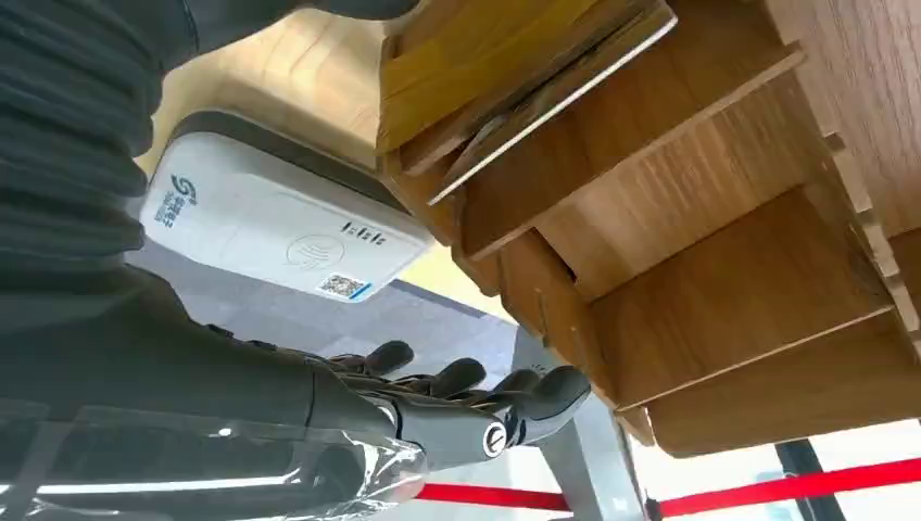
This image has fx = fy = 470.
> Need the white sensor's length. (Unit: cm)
around 12 centimetres
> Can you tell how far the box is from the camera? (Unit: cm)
around 18 centimetres
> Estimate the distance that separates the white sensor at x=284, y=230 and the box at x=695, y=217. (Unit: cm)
around 18 centimetres
